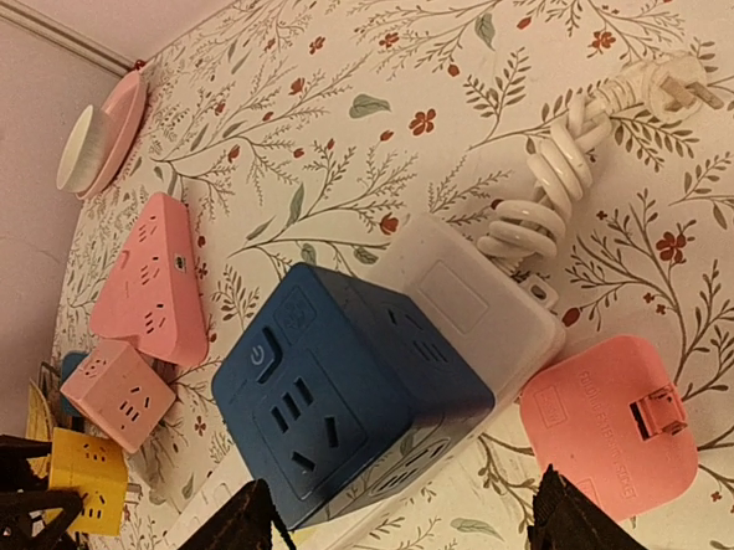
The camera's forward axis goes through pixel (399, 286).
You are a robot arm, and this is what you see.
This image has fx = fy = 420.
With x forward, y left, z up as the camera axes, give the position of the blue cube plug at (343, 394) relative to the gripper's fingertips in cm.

(0.8, 1.5, 2.6)

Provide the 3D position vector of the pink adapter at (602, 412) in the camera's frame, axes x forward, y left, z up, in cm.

(13.3, -7.2, -4.5)

